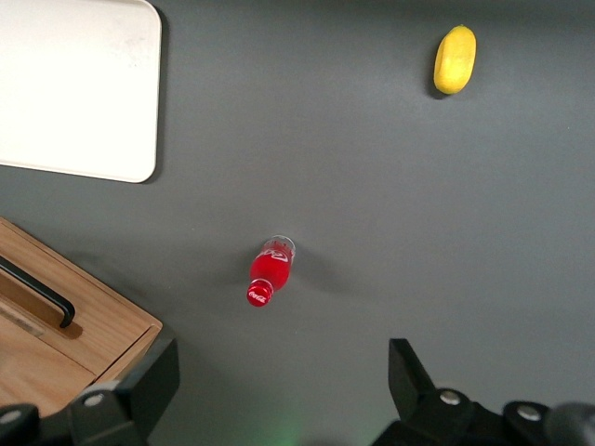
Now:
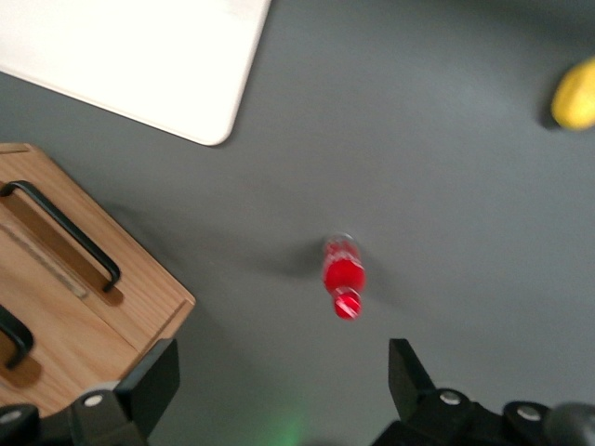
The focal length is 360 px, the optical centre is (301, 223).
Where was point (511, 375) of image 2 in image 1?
[479, 340]
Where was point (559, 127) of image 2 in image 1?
[445, 95]
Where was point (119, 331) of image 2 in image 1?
[76, 359]
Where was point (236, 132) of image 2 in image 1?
[163, 165]
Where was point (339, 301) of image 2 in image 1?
[250, 291]
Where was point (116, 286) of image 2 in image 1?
[75, 321]
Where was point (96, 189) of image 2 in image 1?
[56, 241]
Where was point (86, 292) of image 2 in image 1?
[44, 330]
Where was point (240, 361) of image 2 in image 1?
[217, 376]
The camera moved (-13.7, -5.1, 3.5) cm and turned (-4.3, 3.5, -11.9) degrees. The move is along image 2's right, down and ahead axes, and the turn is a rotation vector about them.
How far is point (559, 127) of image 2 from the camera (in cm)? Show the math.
Same point in image 1: (445, 95)
Lens distortion: small
With the camera's turn undone = (445, 95) rotated by (4.3, -3.5, 11.9) degrees = (450, 98)
Parallax in x = 450 - 559 = -109 px
Pixels from centre = 450 - 301 = 149 px
Depth = (focal length * move right - pixels from centre * move ahead) / parallax = (360 * (-13.7) - 149 * 3.5) / (-109) = (-4932 - 521.5) / (-109) = -5453.5 / (-109) = 50.0 cm
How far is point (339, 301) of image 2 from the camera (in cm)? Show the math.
Same point in image 1: (250, 291)
Lens distortion: small
With the camera's turn undone = (250, 291) rotated by (4.3, -3.5, 11.9) degrees = (218, 250)
Parallax in x = 218 - 339 = -121 px
Pixels from centre = 218 - 301 = -83 px
Depth = (focal length * move right - pixels from centre * move ahead) / parallax = (360 * (-13.7) - (-83) * 3.5) / (-121) = (-4932 - (-290.5)) / (-121) = -4641.5 / (-121) = 38.4 cm
